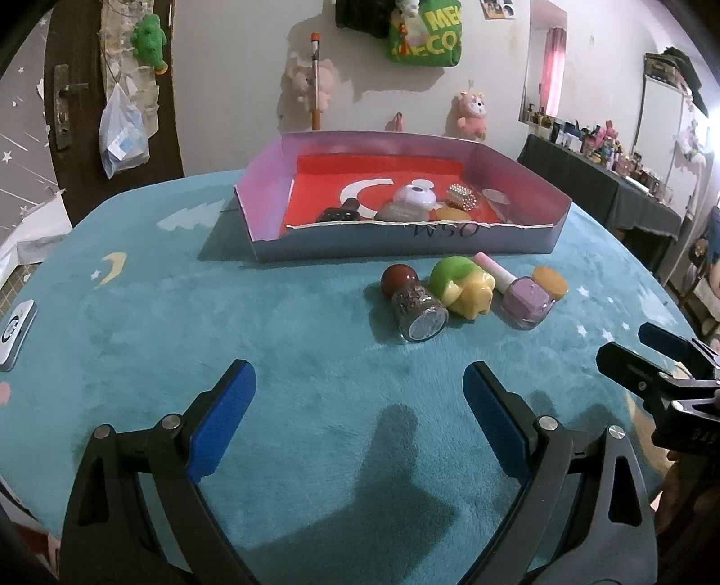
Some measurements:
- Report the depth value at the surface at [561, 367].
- 15.0 cm
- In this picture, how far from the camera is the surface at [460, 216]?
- 26.5 cm
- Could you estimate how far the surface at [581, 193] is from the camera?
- 89.7 cm
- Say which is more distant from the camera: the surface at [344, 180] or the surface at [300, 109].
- the surface at [300, 109]
